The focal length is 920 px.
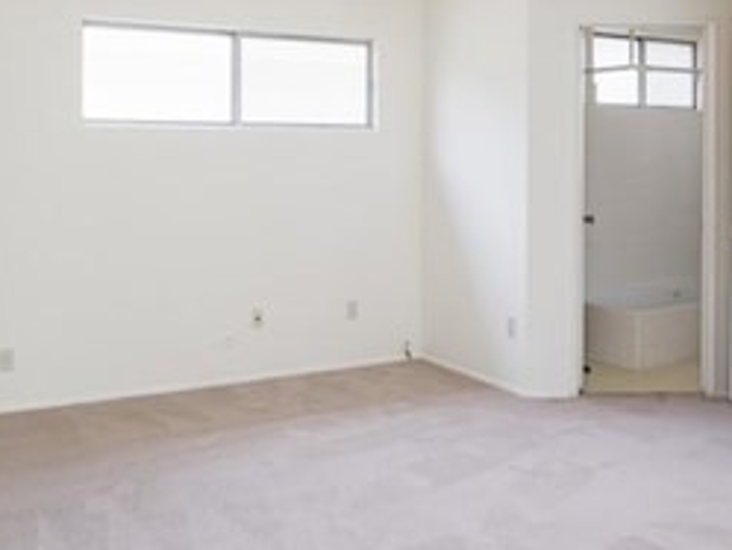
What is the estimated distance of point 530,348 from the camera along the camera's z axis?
4948 mm

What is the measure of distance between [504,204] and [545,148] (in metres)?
0.41

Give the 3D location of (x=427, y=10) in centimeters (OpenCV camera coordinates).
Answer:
(39, -169, 564)

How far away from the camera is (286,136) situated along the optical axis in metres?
5.37

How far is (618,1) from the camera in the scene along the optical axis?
15.5 ft

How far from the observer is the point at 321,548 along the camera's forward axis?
3.10m

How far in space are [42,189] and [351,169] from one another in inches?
70.6

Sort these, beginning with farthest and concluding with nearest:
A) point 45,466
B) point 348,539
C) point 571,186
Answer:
point 571,186, point 45,466, point 348,539

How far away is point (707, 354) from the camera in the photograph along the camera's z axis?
511 cm

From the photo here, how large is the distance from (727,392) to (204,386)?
2859 mm

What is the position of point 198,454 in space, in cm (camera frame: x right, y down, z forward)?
(-72, 75, 407)

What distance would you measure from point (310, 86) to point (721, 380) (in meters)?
2.89

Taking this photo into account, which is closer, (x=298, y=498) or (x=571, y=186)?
(x=298, y=498)

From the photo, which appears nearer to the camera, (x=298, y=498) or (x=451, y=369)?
(x=298, y=498)

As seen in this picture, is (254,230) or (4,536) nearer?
(4,536)

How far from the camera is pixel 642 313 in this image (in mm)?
5591

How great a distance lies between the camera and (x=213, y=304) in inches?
207

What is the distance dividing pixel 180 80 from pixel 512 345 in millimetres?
2368

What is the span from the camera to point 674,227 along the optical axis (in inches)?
258

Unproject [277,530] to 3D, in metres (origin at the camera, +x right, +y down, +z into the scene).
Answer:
(-0.30, 0.86, 3.25)

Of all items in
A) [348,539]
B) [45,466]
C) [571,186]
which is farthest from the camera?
[571,186]

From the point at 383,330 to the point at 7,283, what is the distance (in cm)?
223

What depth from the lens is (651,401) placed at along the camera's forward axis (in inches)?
192
